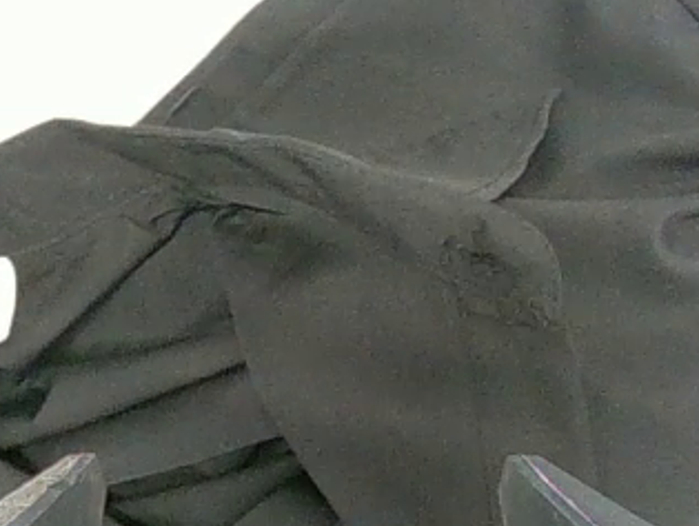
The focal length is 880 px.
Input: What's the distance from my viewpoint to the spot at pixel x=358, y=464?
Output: approximately 22.4 centimetres
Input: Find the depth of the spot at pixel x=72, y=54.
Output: approximately 31.4 centimetres
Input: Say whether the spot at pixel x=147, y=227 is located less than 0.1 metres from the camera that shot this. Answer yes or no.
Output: no
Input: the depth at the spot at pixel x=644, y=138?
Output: approximately 22.3 centimetres
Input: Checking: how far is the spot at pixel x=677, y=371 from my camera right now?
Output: approximately 22.1 centimetres
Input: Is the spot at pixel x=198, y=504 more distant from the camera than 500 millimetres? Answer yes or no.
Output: no
